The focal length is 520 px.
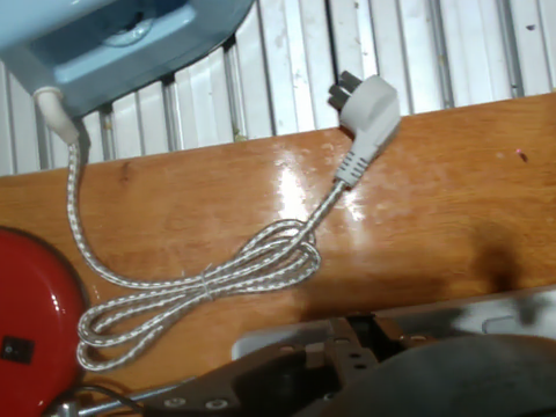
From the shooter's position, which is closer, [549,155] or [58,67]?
[58,67]

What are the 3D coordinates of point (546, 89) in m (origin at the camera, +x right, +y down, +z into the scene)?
(0.174, -0.077, 0.344)

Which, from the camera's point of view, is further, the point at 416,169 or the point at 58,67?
the point at 416,169

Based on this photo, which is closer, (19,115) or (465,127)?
(465,127)

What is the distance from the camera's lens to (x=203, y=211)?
350mm

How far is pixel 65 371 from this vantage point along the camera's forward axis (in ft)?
1.07

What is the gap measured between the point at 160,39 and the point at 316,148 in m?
0.12

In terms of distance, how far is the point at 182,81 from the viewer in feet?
1.18

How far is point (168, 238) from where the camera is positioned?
35.0 cm

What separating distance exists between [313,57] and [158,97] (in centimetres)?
11.0

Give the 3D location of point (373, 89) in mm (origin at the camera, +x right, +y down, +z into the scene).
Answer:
(57, -71, 315)

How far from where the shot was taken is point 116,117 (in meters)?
0.36

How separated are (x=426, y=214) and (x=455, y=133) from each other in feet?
0.18

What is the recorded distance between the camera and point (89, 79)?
324 millimetres

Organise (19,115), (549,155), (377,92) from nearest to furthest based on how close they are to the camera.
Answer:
(377,92) → (549,155) → (19,115)

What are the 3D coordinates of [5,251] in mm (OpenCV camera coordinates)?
(-172, 27, 330)

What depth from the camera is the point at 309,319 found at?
0.34 m

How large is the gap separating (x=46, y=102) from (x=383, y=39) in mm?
220

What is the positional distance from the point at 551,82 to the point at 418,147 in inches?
3.76

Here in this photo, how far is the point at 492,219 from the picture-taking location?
338 millimetres

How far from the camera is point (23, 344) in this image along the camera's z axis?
323 millimetres

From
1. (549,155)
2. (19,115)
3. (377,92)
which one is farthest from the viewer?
(19,115)

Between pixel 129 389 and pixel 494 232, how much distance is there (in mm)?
258
